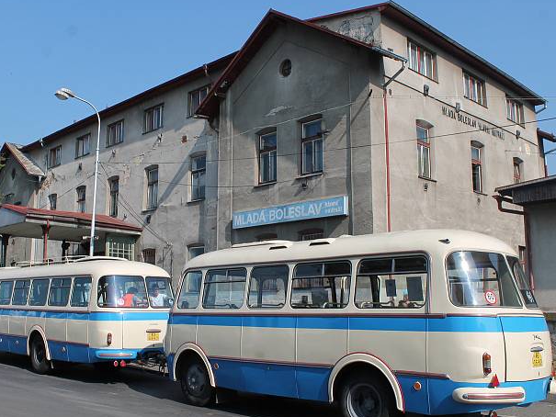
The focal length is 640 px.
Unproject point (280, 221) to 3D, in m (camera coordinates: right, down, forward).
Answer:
(0.08, 0.41, 19.77)

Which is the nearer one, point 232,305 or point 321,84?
point 232,305

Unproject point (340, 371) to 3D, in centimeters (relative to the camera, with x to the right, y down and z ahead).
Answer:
(84, 219, 857)

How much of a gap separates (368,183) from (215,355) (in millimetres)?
8764

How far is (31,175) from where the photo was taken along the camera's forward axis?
35.8 metres

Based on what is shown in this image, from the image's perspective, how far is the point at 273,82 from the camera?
21133mm

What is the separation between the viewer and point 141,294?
546 inches

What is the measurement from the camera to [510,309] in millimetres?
7882

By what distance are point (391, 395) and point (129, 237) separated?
69.4 ft

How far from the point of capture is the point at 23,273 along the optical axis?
660 inches

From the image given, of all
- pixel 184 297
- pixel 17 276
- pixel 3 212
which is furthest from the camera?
pixel 3 212

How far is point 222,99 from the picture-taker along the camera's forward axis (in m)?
22.8

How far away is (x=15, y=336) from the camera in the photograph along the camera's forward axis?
1635 cm

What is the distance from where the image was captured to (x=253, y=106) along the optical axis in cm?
2170

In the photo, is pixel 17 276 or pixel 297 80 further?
pixel 297 80

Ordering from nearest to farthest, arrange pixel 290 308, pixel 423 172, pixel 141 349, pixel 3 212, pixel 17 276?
1. pixel 290 308
2. pixel 141 349
3. pixel 17 276
4. pixel 423 172
5. pixel 3 212

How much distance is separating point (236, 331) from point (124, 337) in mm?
4075

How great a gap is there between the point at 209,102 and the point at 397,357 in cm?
1652

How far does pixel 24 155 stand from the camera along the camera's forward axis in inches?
1499

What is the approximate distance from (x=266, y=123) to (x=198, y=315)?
37.1 ft

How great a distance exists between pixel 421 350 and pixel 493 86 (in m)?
19.0

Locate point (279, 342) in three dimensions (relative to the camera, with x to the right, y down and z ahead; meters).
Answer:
(0.03, 1.99, 9.44)
